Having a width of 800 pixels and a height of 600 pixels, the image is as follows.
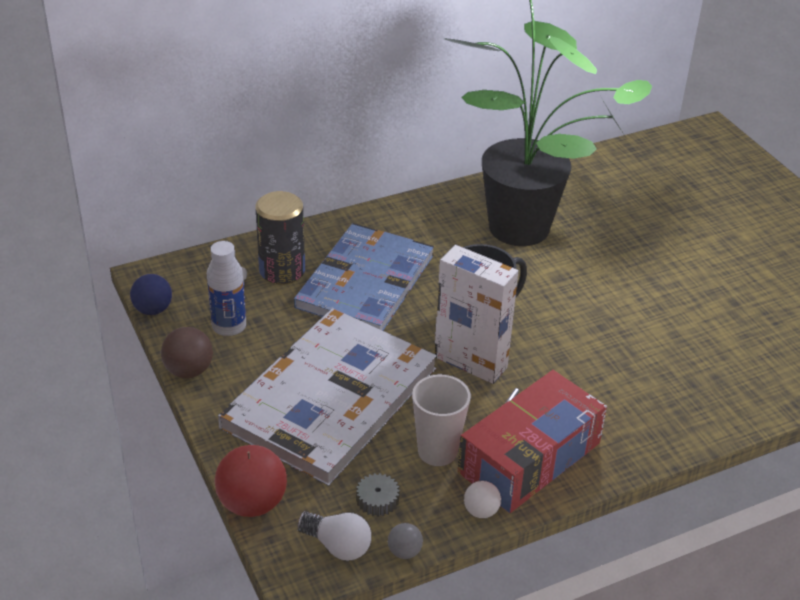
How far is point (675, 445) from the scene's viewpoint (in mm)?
1566

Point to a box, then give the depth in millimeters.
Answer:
[532, 439], 1476 millimeters

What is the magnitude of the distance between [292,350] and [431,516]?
31.3 cm

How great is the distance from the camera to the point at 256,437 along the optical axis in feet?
5.039

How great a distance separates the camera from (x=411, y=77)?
1972 mm

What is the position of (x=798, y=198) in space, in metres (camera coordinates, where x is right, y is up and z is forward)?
(0.630, 0.161, 1.975)

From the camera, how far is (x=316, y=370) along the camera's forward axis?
161.7 cm

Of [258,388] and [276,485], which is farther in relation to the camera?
[258,388]

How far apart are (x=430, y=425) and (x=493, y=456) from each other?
0.273ft

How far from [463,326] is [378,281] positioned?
0.661 feet

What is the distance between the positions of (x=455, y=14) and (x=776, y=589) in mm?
1058

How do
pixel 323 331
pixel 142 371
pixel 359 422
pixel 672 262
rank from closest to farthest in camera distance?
pixel 359 422 → pixel 323 331 → pixel 672 262 → pixel 142 371

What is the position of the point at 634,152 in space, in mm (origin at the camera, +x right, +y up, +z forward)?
(387, 244, 2062)

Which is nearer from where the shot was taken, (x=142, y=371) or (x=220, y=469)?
(x=220, y=469)

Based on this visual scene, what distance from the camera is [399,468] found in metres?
1.525

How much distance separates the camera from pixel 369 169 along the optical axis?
2050mm

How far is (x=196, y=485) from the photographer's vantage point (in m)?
2.336

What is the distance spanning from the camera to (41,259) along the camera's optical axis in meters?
3.233

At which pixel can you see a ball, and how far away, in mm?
(482, 499), 1443 mm
